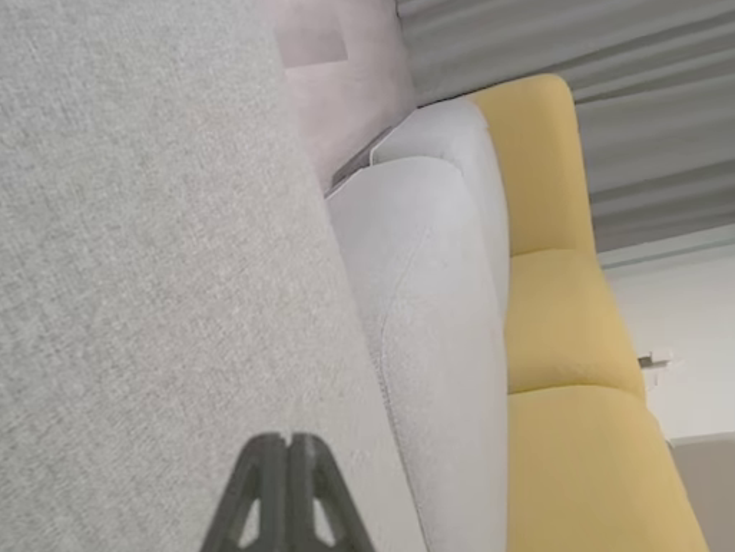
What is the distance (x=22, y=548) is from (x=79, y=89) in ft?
0.432

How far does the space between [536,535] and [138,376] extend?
113.9cm

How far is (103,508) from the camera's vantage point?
169 mm

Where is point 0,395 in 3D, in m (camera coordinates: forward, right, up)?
(0.148, -0.083, -0.026)

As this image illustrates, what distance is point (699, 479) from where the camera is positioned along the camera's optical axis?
5.811 feet

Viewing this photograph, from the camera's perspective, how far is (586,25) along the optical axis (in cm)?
355.9

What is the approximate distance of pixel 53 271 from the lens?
0.573 ft

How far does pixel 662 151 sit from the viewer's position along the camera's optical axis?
144.20 inches

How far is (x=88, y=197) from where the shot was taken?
0.645 feet

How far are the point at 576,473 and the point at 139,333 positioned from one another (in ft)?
4.291

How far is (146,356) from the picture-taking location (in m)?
0.203

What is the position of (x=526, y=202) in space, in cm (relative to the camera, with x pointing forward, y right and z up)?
(287.2, 60.2, 26.8)

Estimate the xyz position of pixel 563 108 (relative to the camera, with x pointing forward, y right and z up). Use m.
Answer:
(2.846, 0.718, 0.609)

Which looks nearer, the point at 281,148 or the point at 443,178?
the point at 281,148

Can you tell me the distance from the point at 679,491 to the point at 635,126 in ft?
8.655

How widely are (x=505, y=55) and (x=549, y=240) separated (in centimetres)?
118.0

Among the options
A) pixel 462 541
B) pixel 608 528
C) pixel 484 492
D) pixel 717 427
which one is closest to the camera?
pixel 462 541

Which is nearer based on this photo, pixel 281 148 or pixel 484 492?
pixel 281 148

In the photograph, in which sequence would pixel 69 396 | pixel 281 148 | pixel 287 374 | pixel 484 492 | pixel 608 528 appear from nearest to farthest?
pixel 69 396 < pixel 287 374 < pixel 281 148 < pixel 484 492 < pixel 608 528

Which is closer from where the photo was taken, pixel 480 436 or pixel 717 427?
pixel 480 436

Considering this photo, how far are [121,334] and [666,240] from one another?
385.1 cm

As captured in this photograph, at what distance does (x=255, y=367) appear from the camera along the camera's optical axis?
268 mm

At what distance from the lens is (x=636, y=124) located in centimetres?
364.4
